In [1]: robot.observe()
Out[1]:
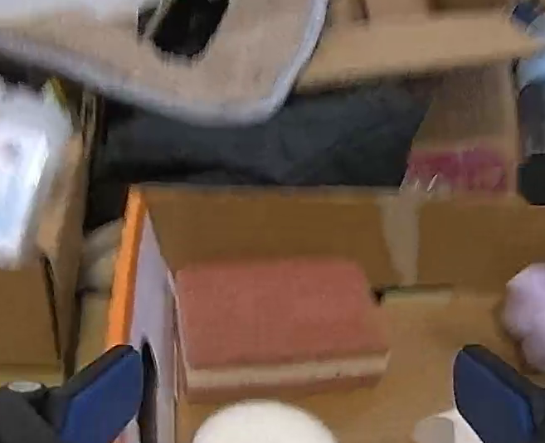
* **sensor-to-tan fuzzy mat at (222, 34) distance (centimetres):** 48.0
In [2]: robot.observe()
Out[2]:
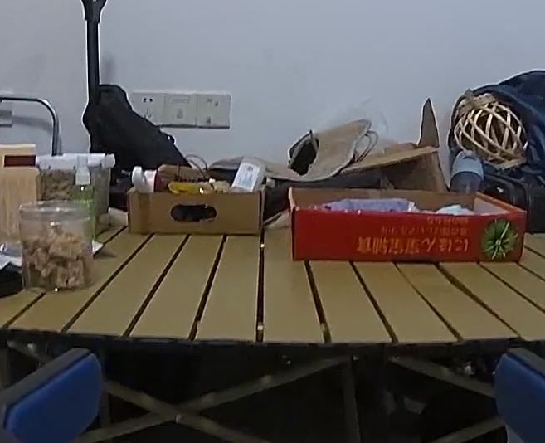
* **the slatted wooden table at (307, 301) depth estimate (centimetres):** 65.0
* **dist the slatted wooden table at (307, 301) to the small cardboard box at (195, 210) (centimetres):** 38.8
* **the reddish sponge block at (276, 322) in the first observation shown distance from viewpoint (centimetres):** 30.1
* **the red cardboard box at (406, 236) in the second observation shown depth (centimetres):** 81.8
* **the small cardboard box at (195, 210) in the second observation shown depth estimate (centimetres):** 98.8
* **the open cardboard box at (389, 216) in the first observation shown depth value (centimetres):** 34.0
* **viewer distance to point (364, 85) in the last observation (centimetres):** 157.3
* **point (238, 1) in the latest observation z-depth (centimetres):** 152.9
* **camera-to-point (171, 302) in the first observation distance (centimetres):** 31.5
